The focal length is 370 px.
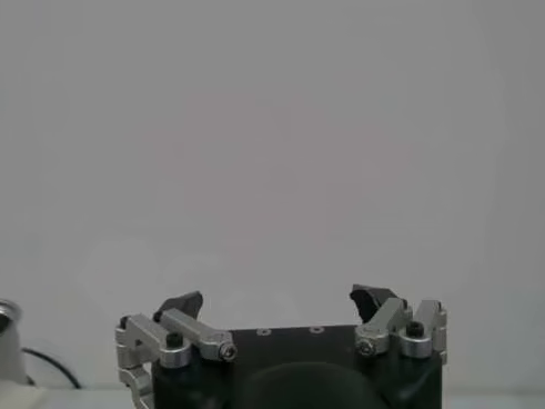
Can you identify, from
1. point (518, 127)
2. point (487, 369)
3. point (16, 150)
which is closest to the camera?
point (518, 127)

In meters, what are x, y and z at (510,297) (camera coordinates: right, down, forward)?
(0.296, 0.116, 0.463)

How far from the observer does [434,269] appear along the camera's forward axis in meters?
0.470

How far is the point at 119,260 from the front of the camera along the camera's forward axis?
534mm

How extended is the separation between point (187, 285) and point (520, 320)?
0.441 meters

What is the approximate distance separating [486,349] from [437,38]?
0.391 meters

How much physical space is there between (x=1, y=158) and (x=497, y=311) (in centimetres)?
73.3

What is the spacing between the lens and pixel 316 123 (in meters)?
0.461

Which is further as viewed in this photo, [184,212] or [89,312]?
[89,312]

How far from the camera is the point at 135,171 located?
509mm

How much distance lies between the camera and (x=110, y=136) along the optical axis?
507 millimetres

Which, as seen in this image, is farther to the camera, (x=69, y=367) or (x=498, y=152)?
(x=69, y=367)

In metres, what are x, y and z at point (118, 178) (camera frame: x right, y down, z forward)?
(-0.221, -0.037, 0.515)

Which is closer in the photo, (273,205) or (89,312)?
(273,205)

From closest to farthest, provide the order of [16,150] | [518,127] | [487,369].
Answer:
1. [518,127]
2. [487,369]
3. [16,150]

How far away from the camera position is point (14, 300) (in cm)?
57.5

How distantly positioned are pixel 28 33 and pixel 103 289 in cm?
38.4

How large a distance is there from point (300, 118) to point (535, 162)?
27.9 centimetres

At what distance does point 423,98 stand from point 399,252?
19.0cm

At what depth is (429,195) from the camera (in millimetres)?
456

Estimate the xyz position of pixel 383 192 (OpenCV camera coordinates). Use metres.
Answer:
(0.138, -0.014, 0.463)

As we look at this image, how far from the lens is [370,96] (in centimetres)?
44.7

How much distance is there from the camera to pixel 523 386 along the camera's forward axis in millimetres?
478
